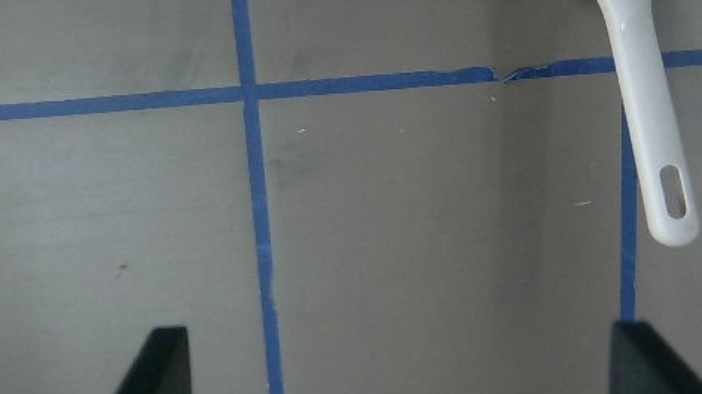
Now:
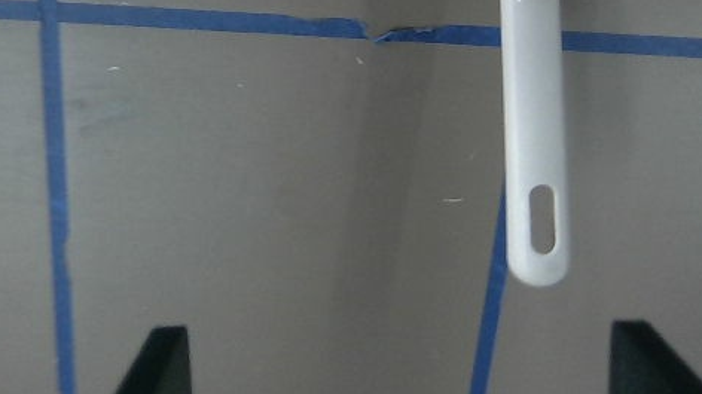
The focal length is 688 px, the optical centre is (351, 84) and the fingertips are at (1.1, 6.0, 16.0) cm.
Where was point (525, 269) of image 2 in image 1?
[665, 234]
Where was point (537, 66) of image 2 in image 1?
[647, 75]
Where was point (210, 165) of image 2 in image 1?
[383, 200]
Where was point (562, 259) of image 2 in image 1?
[694, 221]
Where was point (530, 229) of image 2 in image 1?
[664, 200]
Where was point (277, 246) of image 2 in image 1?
[442, 260]
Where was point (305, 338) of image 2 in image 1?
[472, 339]
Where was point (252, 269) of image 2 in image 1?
[423, 284]
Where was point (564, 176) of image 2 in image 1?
[683, 158]
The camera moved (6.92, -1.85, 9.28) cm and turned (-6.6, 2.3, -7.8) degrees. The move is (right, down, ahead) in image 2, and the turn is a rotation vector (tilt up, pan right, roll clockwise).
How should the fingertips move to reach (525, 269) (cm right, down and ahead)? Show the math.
Match in image 1: (665, 234)
Lens distortion: small
With the camera's turn undone = (665, 234) rotated by (6.6, -2.3, 7.8) degrees = (609, 189)
Disparity in x = 609 − 525 = 84 px
Pixels from centre = 609 − 351 = 258 px
Depth = (focal length × move right − pixels from centre × move ahead) / disparity = (688 × 6.92 − 258 × 9.28) / 84 = (4760.96 − 2394.24) / 84 = 2366.72 / 84 = 28.2 cm
Right of the camera = (x − centre x) × depth / focal length = (525 − 351) × 28.2 / 688 = 7.1 cm
Down from the camera = (y − centre y) × depth / focal length = (269 − 84) × 28.2 / 688 = 7.6 cm
From the fingertips = (right, down, depth) − fingertips = (7.1, 7.6, 28.2) − (1.1, 6.0, 16.0) = (6.0, 1.6, 12.2) cm
Between the fingers? no
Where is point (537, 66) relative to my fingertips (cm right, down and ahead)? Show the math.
Match in image 1: (647, 75)
Lens distortion: small
With the camera's turn undone = (647, 75) rotated by (6.6, -2.3, 7.8) degrees = (620, 34)
Disparity in x = 620 − 537 = 83 px
Pixels from centre = 620 − 351 = 269 px
Depth = (focal length × move right − pixels from centre × move ahead) / disparity = (688 × 6.92 − 269 × 9.28) / 83 = (4760.96 − 2496.32) / 83 = 2264.64 / 83 = 27.3 cm
Right of the camera = (x − centre x) × depth / focal length = (537 − 351) × 27.3 / 688 = 7.4 cm
Down from the camera = (y − centre y) × depth / focal length = (66 − 84) × 27.3 / 688 = -0.7 cm
From the fingertips = (right, down, depth) − fingertips = (7.4, -0.7, 27.3) − (1.1, 6.0, 16.0) = (6.3, -6.7, 11.3) cm
Between the fingers? no
